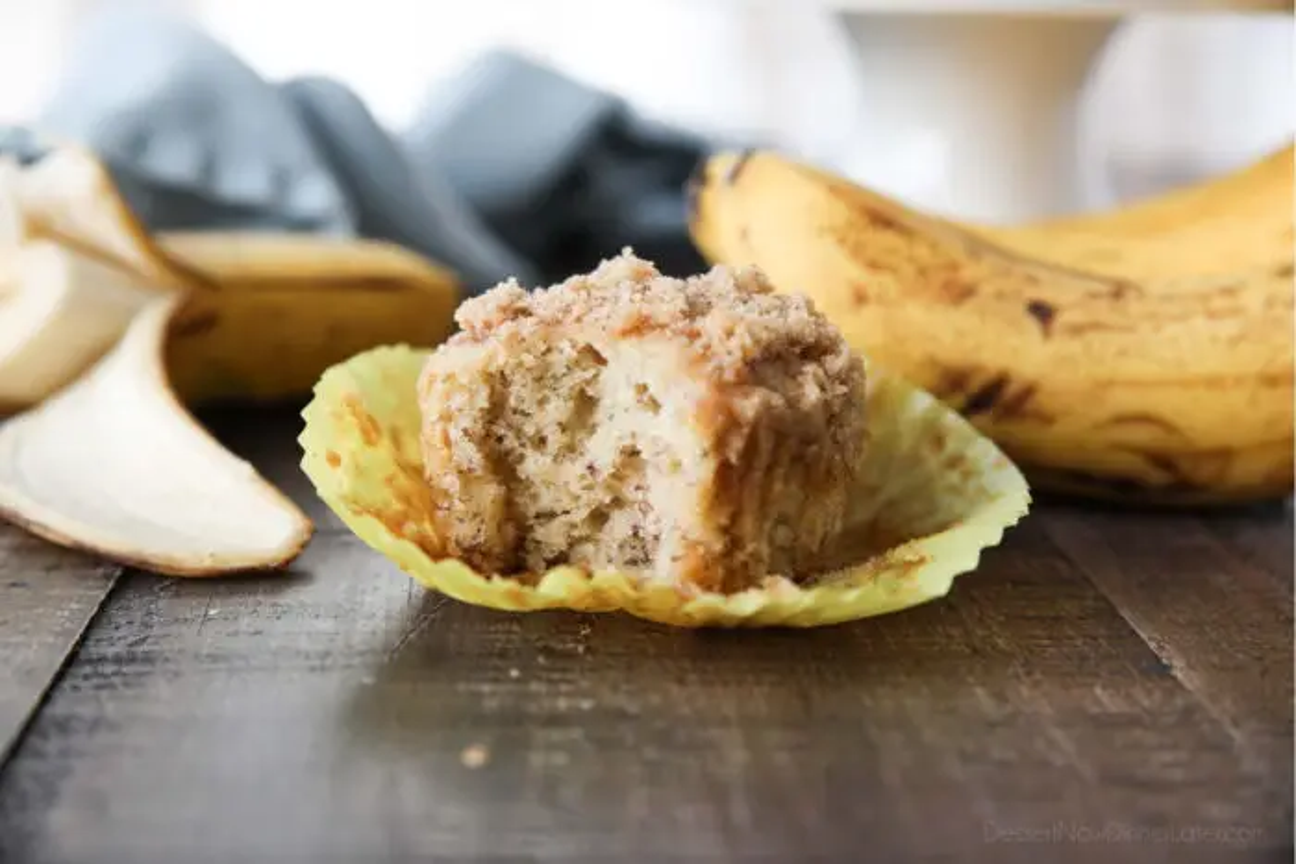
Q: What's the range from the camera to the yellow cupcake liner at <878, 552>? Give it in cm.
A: 36.9
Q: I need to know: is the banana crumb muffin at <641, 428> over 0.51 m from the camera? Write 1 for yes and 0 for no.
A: 0
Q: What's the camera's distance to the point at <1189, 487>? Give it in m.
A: 0.397
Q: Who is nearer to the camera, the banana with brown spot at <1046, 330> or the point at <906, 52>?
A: banana with brown spot at <1046, 330>
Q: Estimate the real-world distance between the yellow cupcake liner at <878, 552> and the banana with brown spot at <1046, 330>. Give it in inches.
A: 2.2
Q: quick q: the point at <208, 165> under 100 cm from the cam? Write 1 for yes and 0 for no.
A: 1
